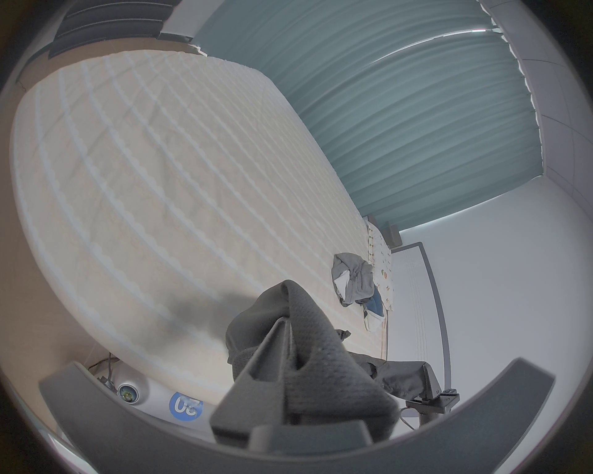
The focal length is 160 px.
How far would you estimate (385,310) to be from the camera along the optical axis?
109.3 centimetres

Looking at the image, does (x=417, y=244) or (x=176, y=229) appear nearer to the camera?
(x=176, y=229)

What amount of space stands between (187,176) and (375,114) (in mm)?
1533

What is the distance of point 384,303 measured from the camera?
1.09 meters

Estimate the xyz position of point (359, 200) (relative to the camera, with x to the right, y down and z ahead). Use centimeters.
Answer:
(69.7, -39.0, 166.5)

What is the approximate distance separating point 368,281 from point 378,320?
0.926 ft

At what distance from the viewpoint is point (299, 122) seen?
39.44 inches

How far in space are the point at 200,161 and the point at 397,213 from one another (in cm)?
187.2

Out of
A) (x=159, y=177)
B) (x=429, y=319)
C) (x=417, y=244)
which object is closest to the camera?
(x=159, y=177)

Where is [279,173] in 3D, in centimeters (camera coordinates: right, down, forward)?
(-6.1, -23.5, 57.3)

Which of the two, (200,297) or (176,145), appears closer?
(200,297)

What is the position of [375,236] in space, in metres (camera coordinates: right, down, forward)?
(0.705, 0.005, 1.318)

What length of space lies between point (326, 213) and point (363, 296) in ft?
1.41

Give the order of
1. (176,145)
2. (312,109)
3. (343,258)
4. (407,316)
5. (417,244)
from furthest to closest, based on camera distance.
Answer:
(417,244) → (312,109) → (407,316) → (343,258) → (176,145)

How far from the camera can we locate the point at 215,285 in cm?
28.1

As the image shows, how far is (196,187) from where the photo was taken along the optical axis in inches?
12.12

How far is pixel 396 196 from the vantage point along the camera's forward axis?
149.1 cm

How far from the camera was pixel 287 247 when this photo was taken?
0.48 metres

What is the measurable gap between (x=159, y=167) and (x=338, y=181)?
1.17 meters

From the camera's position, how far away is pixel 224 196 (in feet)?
1.18

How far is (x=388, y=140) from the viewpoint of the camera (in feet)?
3.90

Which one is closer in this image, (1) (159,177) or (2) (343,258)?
(1) (159,177)

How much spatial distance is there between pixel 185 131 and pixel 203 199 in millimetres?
200
